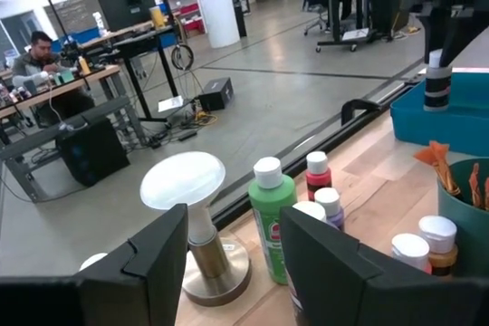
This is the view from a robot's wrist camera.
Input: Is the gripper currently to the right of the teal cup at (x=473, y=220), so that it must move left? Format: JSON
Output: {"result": false}
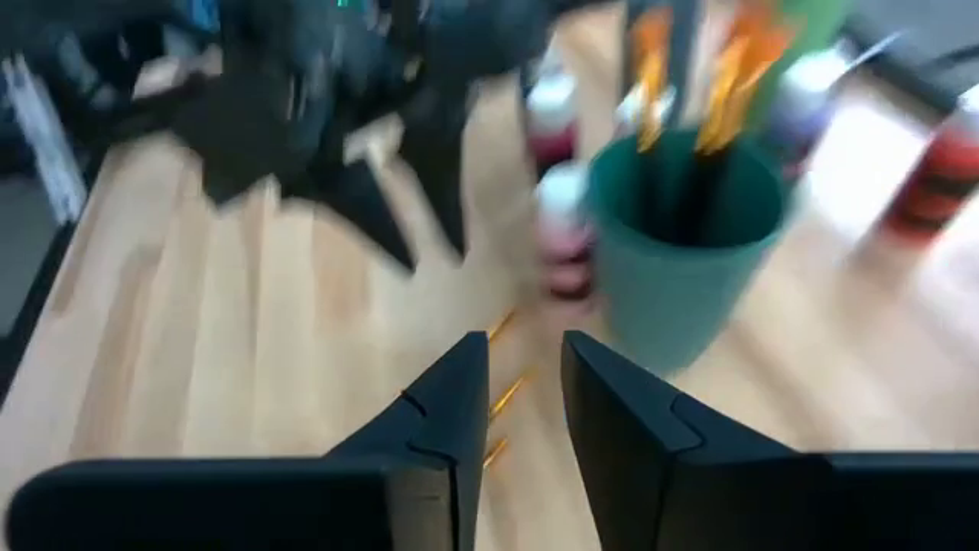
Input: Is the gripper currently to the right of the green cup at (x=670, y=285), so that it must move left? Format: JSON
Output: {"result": false}
